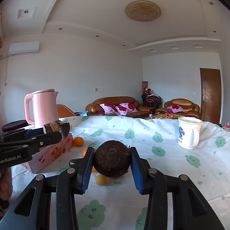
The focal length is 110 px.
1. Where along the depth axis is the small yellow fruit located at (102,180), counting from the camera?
0.18 m
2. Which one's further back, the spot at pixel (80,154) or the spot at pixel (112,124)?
The spot at pixel (112,124)
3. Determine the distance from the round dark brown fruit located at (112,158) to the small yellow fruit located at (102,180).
0.12 m
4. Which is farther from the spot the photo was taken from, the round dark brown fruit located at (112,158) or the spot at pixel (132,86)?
The spot at pixel (132,86)
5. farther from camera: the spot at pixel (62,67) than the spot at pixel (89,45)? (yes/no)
No
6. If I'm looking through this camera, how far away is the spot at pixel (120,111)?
2.88 m
